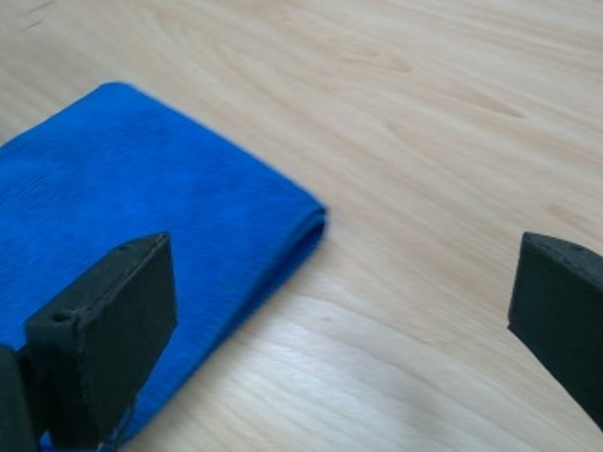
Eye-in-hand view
- What depth does the camera see the cloth at [70, 226] at?
[A] 29 cm
[B] 18 cm
- [B] 18 cm
- Measure the cloth at [70, 226] to point [585, 339], straight line.
[A] 19 cm
[B] 35 cm
- [A] 19 cm
- What's the camera's distance to point [68, 338]?
[A] 4 cm
[B] 6 cm
[C] 2 cm
[D] 1 cm
- [B] 6 cm
- distance point [466, 356] and point [492, 59]
[A] 36 cm
[B] 66 cm
[C] 19 cm
[D] 122 cm
- [C] 19 cm
- What depth does the camera see point [492, 140] at?
[A] 22 cm
[B] 12 cm
[C] 39 cm
[D] 70 cm
- [A] 22 cm
- How far away from the viewer does point [323, 285] sit?
[A] 17 cm
[B] 26 cm
[C] 56 cm
[D] 38 cm
- [A] 17 cm
- Distance of point [10, 147] from the lens?
[A] 79 cm
[B] 50 cm
[C] 31 cm
[D] 20 cm
- [D] 20 cm
